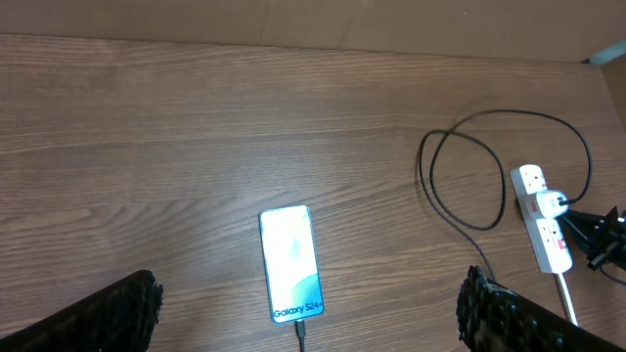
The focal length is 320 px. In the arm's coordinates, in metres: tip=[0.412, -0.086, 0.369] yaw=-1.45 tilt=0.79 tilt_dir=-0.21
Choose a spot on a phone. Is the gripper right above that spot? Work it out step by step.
Phone: pixel (294, 285)
Spot straight below the gripper: (228, 273)
Error right in the picture ≈ 0.094 m
Error up in the picture ≈ -0.015 m
Picture right, in the arm's axes = (cos(yaw), sin(yaw)) = (cos(-1.45), sin(-1.45)) = (0.121, -0.993)
Picture up, in the arm's axes = (-sin(yaw), cos(yaw)) = (0.993, 0.121)
Move = error right × picture right + error up × picture up = 0.094 × (0.121, -0.993) + (-0.015) × (0.993, 0.121) = (-0.004, -0.095) m
Goal = tip + move = (0.412, -0.086) + (-0.004, -0.095) = (0.408, -0.181) m
Length of the move = √((-0.004)² + (-0.095)²) = 0.095 m
Lined up (within 0.02 m)? 0.095 ≥ 0.02, so no
